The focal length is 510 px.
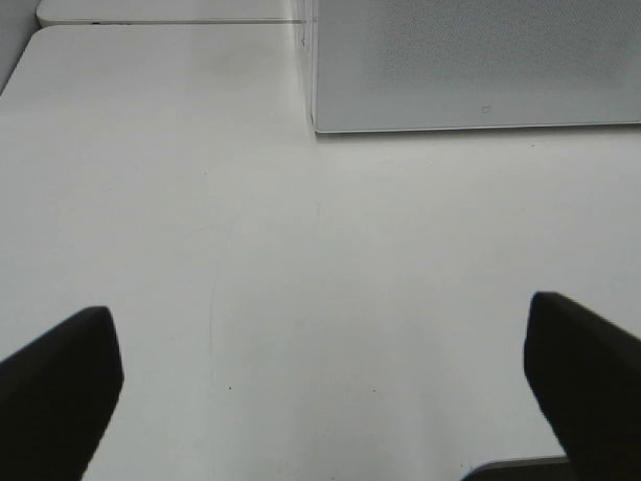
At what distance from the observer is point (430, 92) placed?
50.7 centimetres

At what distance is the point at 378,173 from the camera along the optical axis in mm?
509

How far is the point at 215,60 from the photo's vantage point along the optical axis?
0.64m

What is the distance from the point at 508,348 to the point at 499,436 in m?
0.07

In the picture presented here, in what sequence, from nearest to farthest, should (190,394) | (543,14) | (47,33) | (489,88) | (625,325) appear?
(190,394) → (625,325) → (543,14) → (489,88) → (47,33)

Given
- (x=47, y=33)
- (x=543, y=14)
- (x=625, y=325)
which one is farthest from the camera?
(x=47, y=33)

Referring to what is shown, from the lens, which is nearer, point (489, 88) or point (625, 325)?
point (625, 325)

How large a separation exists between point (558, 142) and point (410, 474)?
0.38m

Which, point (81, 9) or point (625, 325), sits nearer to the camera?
point (625, 325)

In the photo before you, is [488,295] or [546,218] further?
[546,218]

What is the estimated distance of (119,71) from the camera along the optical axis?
2.038ft

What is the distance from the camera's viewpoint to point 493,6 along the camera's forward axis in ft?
1.46

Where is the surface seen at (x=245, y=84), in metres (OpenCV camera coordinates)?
(-0.090, -0.186, 0.609)

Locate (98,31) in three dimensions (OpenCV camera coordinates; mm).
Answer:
(-293, -276, 681)

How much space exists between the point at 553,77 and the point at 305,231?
0.29 m

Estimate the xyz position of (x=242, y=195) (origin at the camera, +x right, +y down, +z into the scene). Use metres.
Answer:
(-0.075, -0.043, 0.489)

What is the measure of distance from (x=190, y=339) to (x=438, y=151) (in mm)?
308

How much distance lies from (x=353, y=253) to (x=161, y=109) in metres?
0.29

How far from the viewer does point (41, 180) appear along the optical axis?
0.50 m

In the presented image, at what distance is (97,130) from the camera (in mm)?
549

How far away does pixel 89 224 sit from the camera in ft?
1.52

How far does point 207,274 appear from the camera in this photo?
0.43 meters

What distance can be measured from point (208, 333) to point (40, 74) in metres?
0.43
